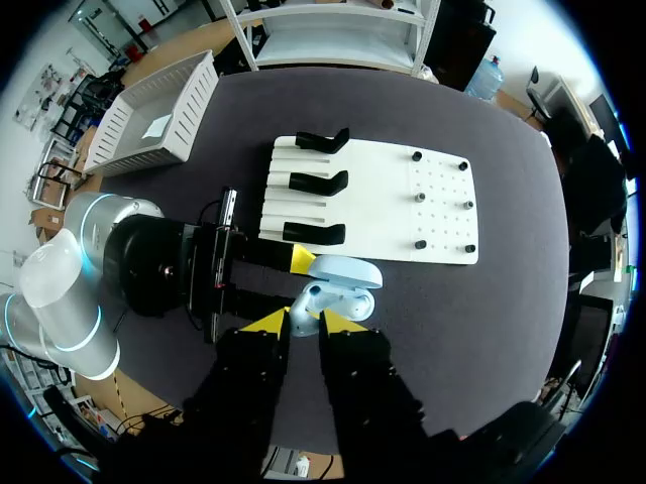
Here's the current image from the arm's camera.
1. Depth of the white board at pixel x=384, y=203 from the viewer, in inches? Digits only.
9.9
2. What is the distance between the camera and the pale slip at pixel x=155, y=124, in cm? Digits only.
34.9
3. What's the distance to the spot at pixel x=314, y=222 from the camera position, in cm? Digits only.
25.7
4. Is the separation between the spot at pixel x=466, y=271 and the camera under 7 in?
No
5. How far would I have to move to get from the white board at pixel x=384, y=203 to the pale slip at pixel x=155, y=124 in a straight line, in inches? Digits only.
20.0
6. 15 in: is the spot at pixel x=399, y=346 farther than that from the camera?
No
